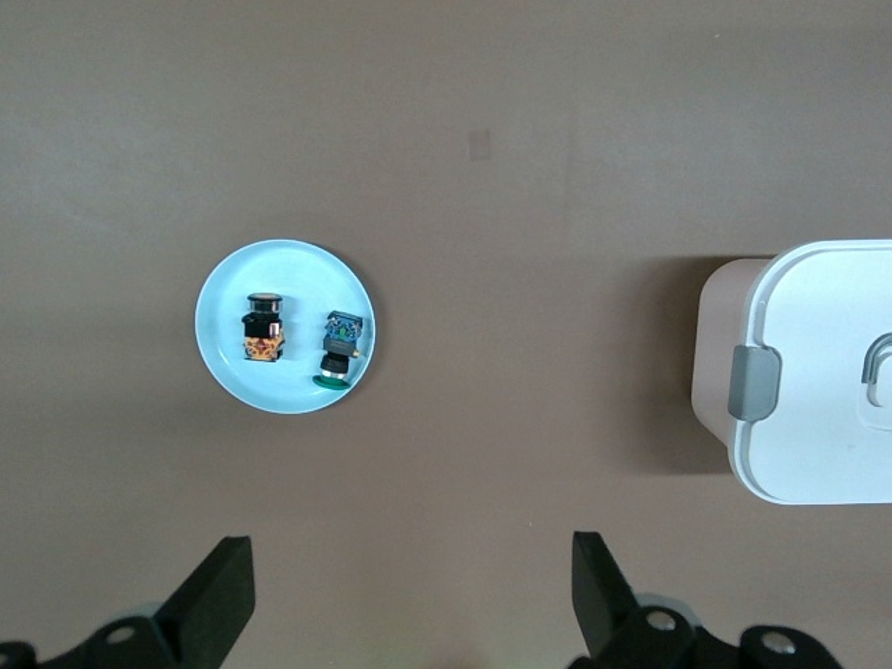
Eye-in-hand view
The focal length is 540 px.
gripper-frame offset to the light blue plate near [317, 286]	left 5.2 inches, up 3.3 inches and forward 16.4 inches
